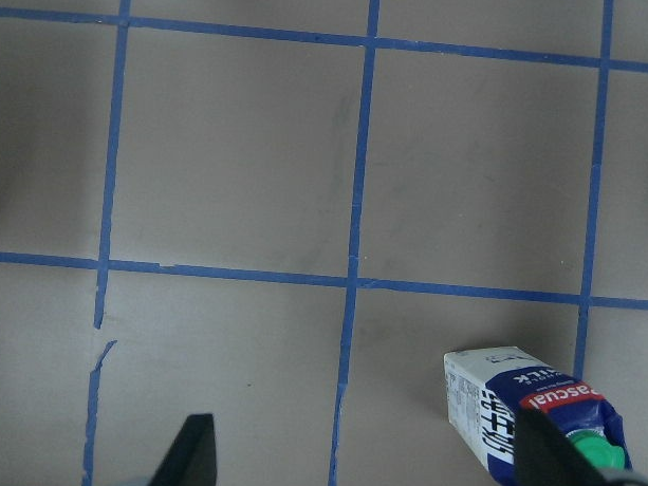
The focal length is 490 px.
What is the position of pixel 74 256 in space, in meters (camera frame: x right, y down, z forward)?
(-0.243, 0.013, 0.480)

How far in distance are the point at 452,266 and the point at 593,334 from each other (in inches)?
6.31

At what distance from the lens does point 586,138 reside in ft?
1.615

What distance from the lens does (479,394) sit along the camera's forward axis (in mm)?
396

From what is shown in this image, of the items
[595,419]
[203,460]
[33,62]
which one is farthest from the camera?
[33,62]

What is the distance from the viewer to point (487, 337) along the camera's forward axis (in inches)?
19.44

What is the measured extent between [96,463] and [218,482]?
0.121m

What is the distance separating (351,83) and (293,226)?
0.497 feet

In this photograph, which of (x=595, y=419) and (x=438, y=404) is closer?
(x=595, y=419)

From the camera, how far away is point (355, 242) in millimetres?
488

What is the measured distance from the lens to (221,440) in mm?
488

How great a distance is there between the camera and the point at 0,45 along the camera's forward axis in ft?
1.553

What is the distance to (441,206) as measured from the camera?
0.489 metres

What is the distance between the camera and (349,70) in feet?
1.587

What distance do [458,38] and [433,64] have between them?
0.117 ft

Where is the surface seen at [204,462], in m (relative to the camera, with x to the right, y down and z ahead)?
(-0.032, 0.059, 0.133)

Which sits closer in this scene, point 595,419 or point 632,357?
point 595,419

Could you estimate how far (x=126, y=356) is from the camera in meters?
0.483

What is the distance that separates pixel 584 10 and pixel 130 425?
612 mm

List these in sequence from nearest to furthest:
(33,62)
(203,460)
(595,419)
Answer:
(203,460), (595,419), (33,62)

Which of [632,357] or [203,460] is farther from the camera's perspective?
[632,357]

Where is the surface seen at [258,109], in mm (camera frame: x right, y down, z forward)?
(-64, -131, 482)

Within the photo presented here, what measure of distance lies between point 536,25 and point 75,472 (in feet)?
2.091
